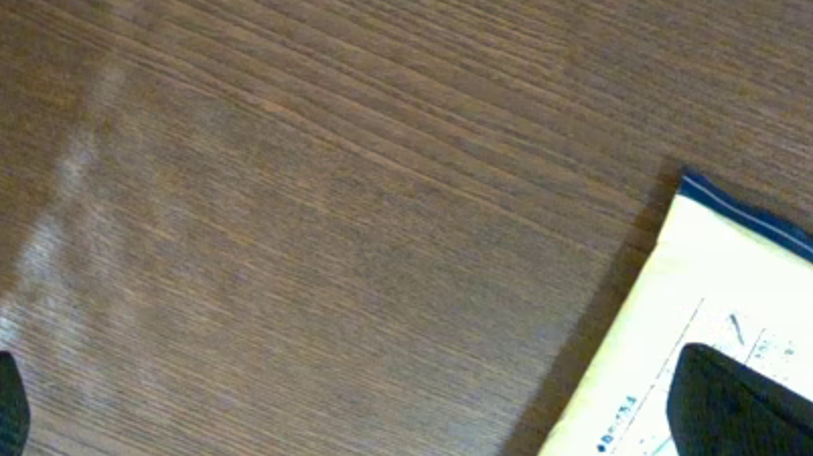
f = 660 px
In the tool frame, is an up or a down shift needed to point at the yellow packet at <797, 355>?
down
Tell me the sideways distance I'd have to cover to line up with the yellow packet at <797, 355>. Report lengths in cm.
13.6 centimetres to the right
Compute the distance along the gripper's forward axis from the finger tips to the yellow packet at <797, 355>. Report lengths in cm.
roughly 8.1 centimetres
